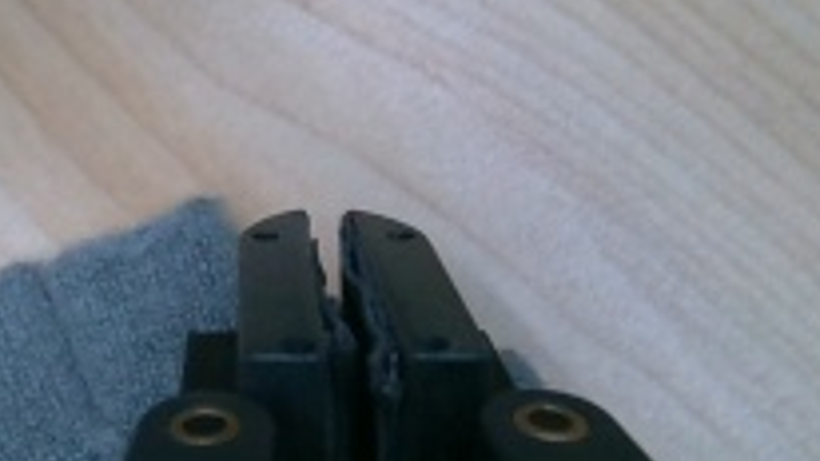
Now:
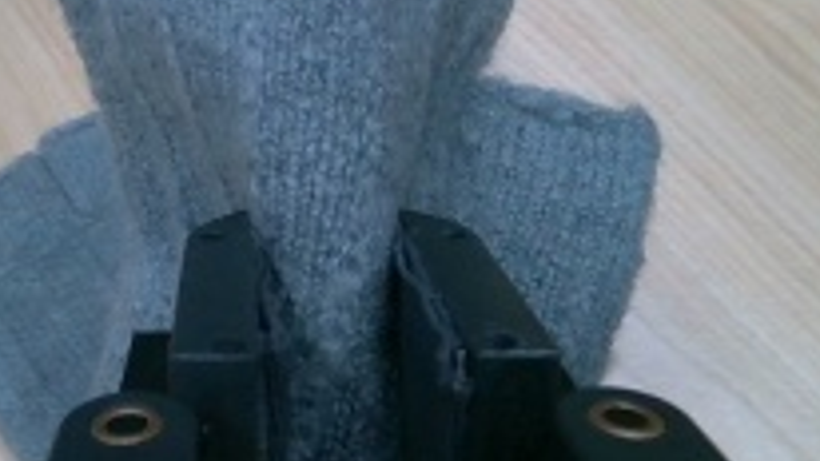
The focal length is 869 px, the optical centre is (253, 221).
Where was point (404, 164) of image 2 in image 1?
out of view
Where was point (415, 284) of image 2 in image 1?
on the gripper
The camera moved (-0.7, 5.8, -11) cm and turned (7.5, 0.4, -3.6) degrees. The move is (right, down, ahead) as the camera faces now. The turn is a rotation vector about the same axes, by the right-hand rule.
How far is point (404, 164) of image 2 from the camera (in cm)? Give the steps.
Match in image 1: out of view, so can't triangulate
Depth ≈ 10.7 cm
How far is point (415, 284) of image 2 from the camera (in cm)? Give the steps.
Match in image 1: it moves with the camera, so can't triangulate
Depth ≈ 8.8 cm
